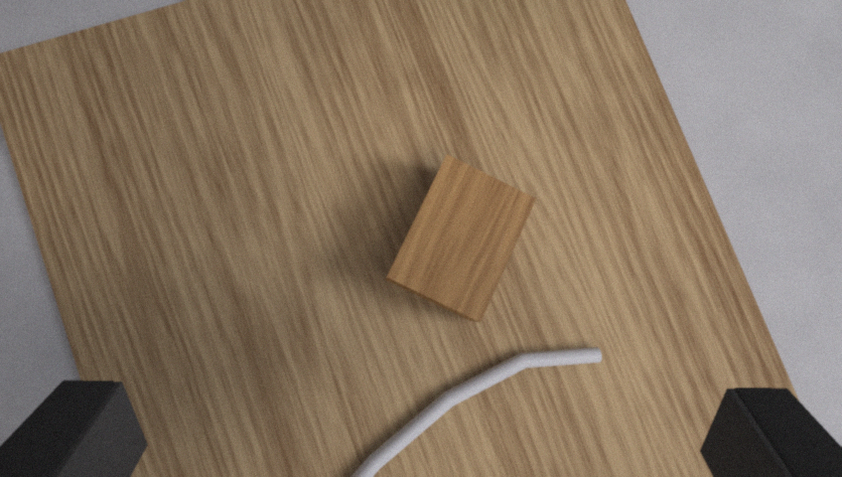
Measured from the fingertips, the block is 73 millimetres away.
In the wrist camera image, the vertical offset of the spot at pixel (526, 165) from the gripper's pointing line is 2 millimetres up.
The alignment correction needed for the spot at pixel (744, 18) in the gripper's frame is 121 millimetres to the right and 43 millimetres up.
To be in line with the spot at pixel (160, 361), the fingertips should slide 81 millimetres to the left.
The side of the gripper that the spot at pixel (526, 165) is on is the right.
